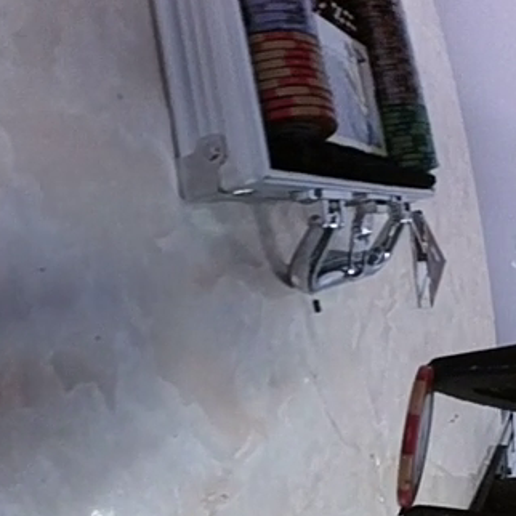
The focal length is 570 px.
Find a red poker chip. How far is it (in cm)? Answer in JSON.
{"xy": [422, 395], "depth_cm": 14.1}
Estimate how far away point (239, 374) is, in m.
0.203
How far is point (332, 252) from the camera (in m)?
0.253
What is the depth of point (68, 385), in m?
0.141
